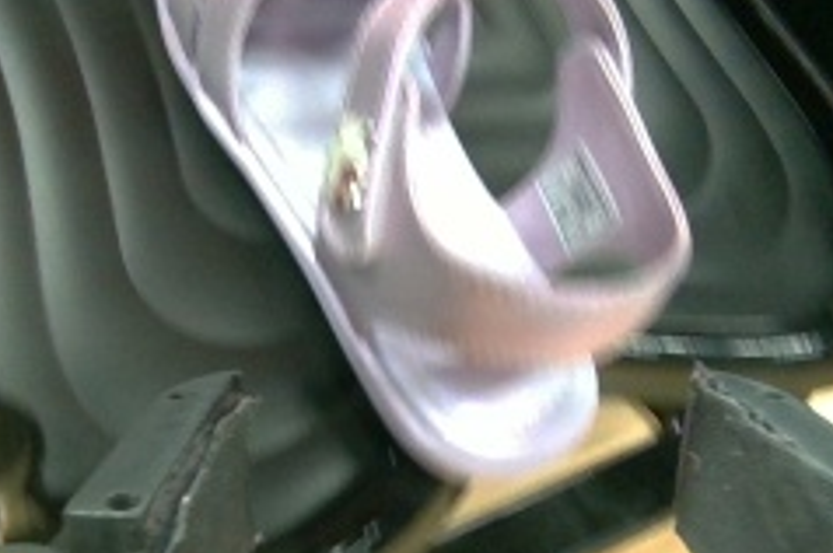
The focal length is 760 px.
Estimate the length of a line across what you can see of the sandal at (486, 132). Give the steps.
Real size ~ 8.2 cm
Edge pixels: (290, 250), (624, 51)
Size in pixels = sqrt((624 - 290)**2 + (250 - 51)**2) = 389 px
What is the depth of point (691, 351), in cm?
20.2
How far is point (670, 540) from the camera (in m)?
0.281
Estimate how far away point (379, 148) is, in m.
0.126
